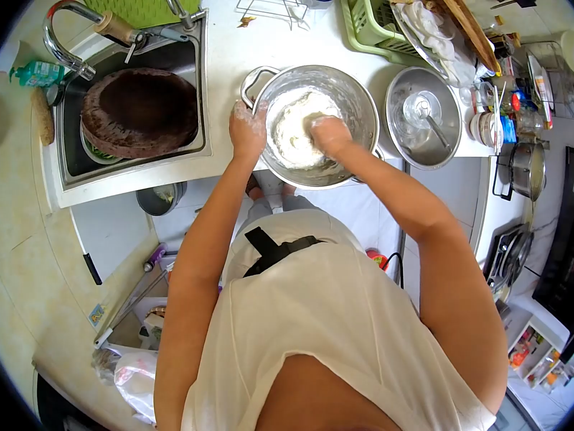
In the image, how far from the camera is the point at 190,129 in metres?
0.52

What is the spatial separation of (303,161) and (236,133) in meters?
0.22

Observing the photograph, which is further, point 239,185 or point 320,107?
point 320,107

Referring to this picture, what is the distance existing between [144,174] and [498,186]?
132.9 centimetres

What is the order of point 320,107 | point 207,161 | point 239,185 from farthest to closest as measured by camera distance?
1. point 207,161
2. point 320,107
3. point 239,185

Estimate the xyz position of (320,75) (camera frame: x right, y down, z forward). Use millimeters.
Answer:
(69, -304, 406)

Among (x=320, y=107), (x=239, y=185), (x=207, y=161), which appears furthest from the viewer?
(x=207, y=161)

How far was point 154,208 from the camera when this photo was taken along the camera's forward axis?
1304mm

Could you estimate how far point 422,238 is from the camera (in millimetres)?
290

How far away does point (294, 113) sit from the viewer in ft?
1.47

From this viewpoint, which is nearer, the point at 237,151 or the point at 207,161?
the point at 237,151

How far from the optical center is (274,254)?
1.220ft

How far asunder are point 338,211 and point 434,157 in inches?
35.16

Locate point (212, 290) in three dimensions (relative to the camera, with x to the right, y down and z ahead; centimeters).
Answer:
(-11.5, 11.6, 31.2)

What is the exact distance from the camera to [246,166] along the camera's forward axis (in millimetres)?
364

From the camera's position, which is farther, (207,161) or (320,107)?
(207,161)

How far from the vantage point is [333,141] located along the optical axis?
1.269ft

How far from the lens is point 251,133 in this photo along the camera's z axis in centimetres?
35.2

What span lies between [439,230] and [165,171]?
0.62 m

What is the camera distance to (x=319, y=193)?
4.586ft

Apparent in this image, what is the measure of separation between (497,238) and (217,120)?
4.287 ft

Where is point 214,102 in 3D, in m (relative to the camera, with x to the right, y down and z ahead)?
(-0.184, -0.276, 0.472)

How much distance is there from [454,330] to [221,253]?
34.1cm
